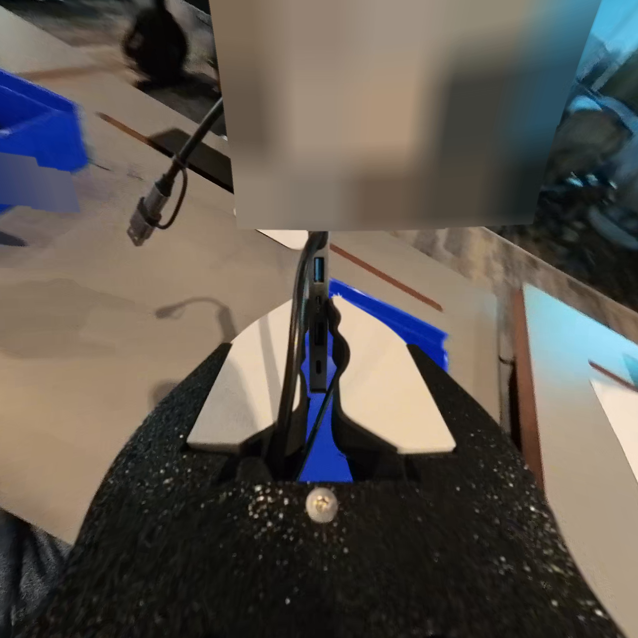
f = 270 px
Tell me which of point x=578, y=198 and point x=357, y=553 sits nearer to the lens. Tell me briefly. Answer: Of point x=578, y=198 and point x=357, y=553, nearest the camera position is point x=357, y=553.
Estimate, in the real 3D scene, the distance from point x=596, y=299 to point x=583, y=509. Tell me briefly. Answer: A string stretched from point x=596, y=299 to point x=583, y=509 would measure 3.05 meters.
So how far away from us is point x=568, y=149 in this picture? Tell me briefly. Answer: The z-distance from the camera to point x=568, y=149 is 2.31 meters.
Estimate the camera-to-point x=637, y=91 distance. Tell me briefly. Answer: The distance between the lens and point x=637, y=91 is 2.43 meters.
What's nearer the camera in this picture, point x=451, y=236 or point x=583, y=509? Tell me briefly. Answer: Of point x=451, y=236 and point x=583, y=509, the lower depth value goes to point x=583, y=509.
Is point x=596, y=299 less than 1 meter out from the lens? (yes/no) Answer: no
